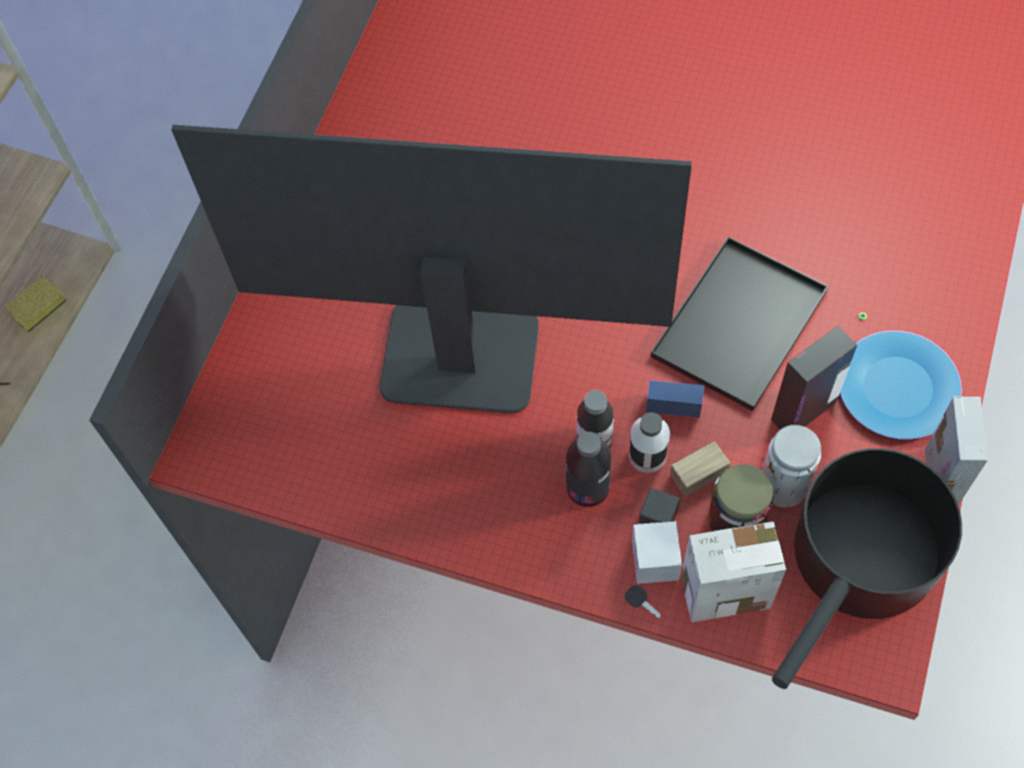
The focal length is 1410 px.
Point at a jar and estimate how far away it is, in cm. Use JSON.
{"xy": [792, 464], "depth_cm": 182.0}
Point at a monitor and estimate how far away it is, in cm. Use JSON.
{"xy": [446, 244], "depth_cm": 178.3}
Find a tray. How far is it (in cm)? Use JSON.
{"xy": [739, 323], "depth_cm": 206.7}
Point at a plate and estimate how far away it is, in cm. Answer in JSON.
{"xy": [900, 384], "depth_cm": 201.1}
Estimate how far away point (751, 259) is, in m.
2.116
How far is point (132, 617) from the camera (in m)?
2.859
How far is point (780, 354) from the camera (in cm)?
204.2
